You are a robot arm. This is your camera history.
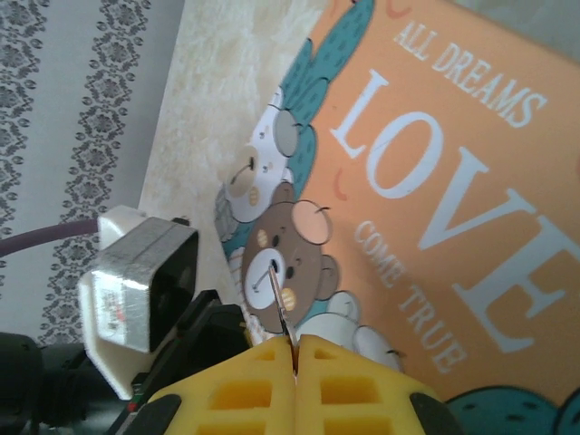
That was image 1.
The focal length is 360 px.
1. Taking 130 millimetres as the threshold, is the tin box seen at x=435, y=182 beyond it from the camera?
no
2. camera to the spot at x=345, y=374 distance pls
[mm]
That's 71 millimetres.
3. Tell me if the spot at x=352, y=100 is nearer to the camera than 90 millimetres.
no
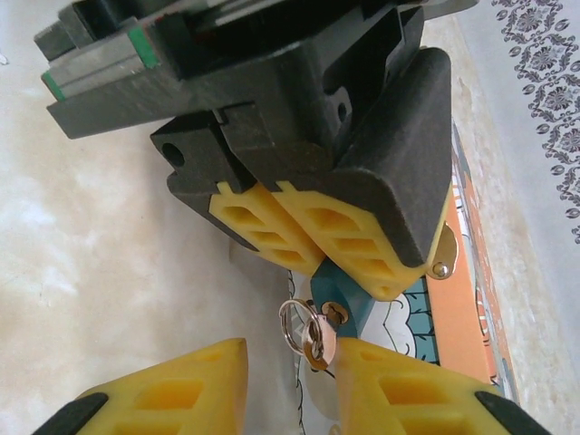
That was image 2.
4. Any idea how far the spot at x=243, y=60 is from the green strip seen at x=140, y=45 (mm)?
19 millimetres or so.
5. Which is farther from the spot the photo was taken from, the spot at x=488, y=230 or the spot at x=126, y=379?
The spot at x=488, y=230 is further away.
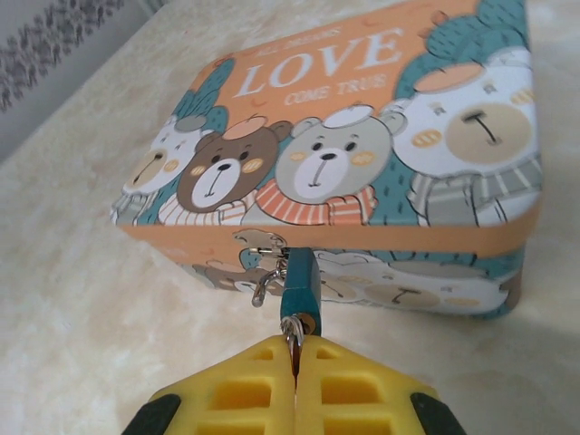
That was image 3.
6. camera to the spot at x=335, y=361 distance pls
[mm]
About 77 millimetres.
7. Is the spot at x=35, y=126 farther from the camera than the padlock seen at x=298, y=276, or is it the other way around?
the spot at x=35, y=126
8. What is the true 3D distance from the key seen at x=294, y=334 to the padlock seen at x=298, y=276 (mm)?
About 19 millimetres apart.
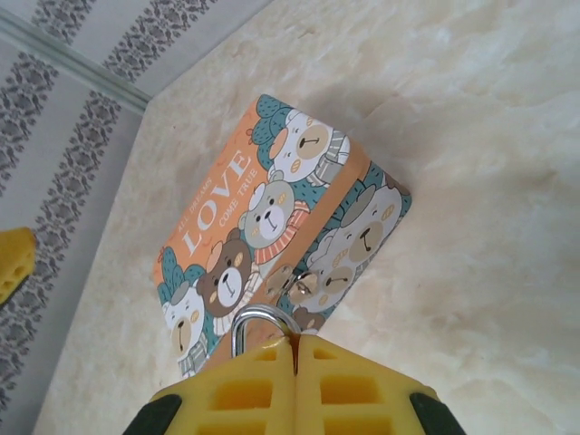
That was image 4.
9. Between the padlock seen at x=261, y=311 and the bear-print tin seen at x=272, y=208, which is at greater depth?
Looks like the bear-print tin.
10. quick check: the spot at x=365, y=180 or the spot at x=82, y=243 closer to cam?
Looks like the spot at x=365, y=180.
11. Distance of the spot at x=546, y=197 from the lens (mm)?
The spot at x=546, y=197 sits about 177 millimetres away.
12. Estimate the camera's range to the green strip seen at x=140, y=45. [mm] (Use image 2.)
Roughly 56 millimetres.
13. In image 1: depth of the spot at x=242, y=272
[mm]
Roughly 162 millimetres from the viewpoint.
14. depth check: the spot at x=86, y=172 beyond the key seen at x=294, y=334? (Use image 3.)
yes
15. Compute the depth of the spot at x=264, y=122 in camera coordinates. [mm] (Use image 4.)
Close to 252 millimetres.
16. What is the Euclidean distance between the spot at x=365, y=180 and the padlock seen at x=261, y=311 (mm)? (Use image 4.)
Close to 119 millimetres.
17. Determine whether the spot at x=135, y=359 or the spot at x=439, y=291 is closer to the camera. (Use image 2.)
That's the spot at x=439, y=291.
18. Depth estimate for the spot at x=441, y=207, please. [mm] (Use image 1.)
About 89 millimetres.
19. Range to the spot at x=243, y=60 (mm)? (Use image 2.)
Roughly 51 millimetres from the viewpoint.
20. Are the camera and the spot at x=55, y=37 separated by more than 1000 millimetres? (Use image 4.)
no
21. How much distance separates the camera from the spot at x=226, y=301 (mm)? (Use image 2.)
Estimated at 183 millimetres.
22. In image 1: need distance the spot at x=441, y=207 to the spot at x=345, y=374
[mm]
That's roughly 47 millimetres.
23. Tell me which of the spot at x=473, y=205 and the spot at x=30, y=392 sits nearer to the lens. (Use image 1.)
That's the spot at x=473, y=205.
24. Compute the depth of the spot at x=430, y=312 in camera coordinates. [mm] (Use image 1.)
The camera is 87 millimetres from the spot at x=430, y=312.
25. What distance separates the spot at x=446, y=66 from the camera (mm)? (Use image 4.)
Around 248 millimetres.
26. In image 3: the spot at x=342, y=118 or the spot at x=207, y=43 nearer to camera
Pretty sure it's the spot at x=342, y=118.
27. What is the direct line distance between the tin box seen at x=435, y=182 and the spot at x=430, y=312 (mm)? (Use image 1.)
Roughly 33 millimetres.
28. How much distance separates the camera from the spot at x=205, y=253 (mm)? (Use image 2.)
Roughly 183 millimetres from the viewpoint.
